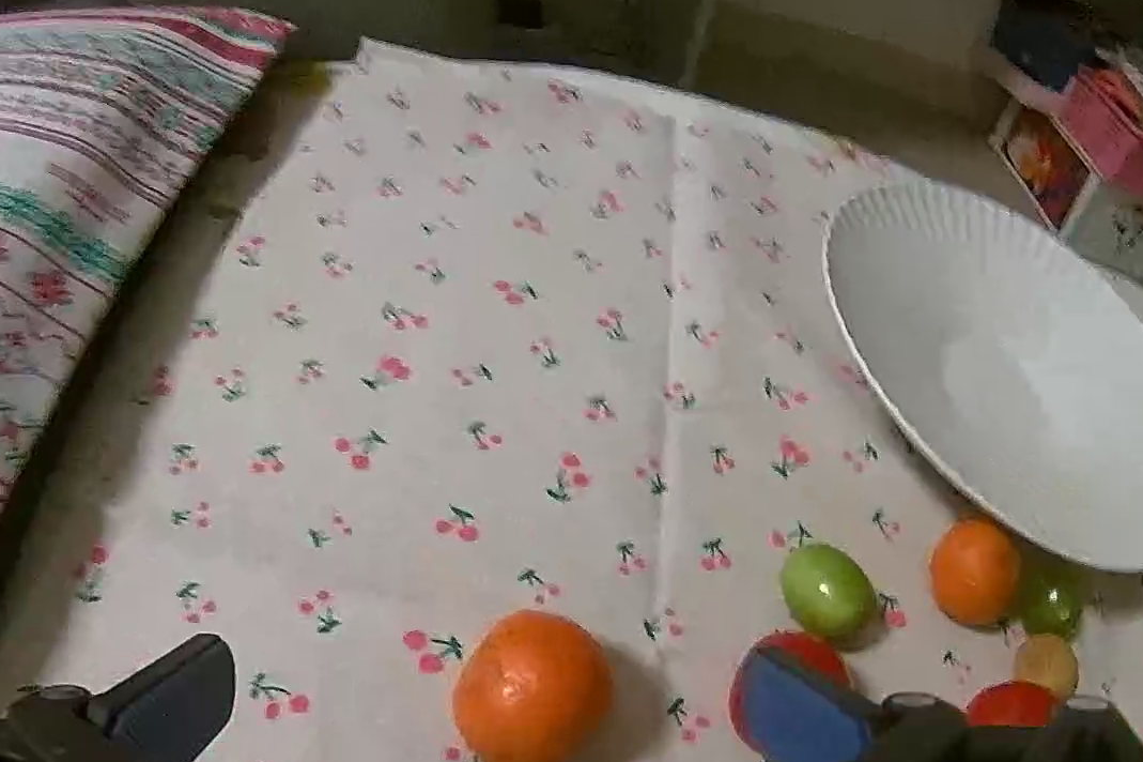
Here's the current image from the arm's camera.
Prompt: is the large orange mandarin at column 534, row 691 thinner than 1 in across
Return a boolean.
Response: false

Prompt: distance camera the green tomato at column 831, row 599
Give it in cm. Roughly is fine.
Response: 23 cm or so.

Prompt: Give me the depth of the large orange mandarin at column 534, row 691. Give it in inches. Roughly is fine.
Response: About 7 in from the camera.

